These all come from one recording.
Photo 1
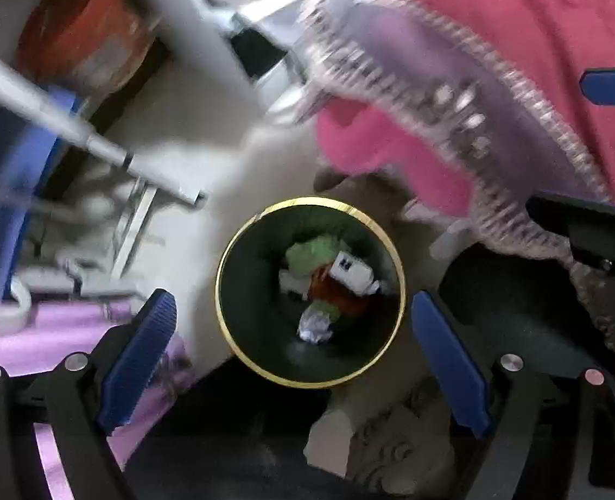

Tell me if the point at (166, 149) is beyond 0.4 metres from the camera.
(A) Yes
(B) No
A
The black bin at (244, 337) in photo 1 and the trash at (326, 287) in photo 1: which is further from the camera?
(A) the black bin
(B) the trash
B
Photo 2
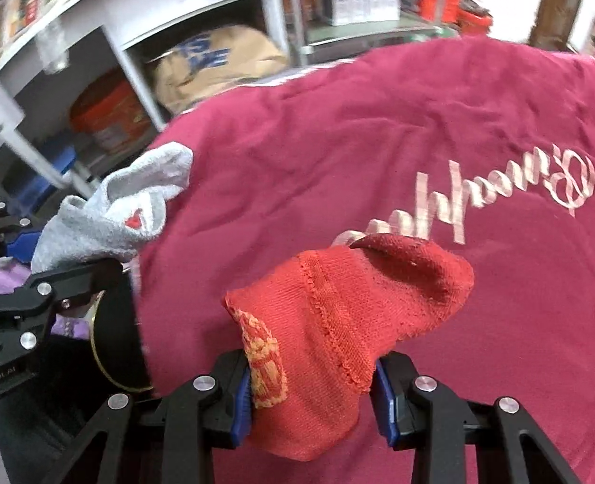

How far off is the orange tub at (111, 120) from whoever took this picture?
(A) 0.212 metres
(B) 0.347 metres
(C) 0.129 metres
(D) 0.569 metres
D
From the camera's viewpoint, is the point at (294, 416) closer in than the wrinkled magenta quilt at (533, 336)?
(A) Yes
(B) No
A
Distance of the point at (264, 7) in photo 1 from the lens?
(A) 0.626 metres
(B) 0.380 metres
B
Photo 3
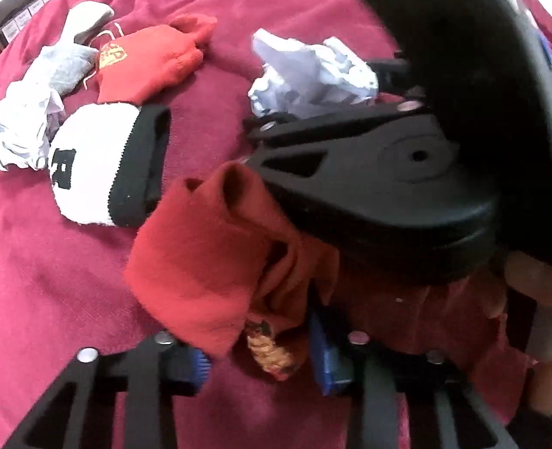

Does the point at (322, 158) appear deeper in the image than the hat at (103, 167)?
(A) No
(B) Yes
A
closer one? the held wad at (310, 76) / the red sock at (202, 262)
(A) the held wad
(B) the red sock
B
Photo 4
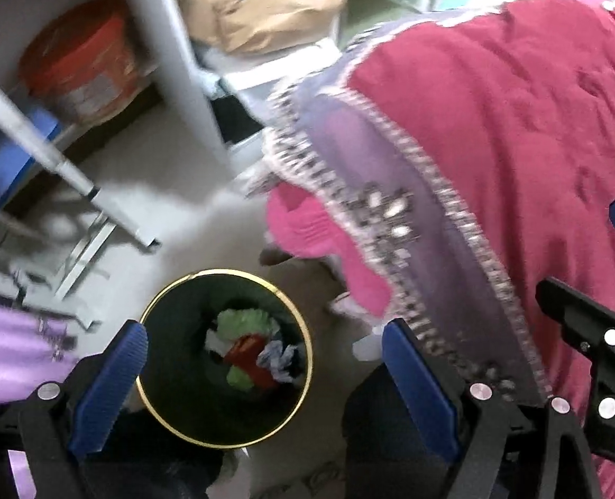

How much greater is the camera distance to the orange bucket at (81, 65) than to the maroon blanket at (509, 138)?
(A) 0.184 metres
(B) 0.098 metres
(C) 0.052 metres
A
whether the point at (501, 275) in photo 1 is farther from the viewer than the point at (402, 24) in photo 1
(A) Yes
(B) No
A
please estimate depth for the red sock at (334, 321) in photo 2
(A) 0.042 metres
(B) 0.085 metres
B
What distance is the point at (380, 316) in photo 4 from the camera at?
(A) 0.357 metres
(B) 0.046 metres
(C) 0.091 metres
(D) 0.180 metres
A
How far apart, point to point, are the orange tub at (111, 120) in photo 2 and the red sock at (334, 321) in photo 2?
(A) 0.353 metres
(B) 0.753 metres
B
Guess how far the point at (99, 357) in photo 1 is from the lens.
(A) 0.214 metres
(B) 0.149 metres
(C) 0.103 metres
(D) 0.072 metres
D
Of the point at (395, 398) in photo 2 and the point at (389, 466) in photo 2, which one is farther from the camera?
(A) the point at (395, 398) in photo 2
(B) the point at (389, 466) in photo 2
B
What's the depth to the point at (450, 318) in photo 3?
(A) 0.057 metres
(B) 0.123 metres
B
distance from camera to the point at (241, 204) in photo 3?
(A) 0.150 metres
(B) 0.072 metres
B
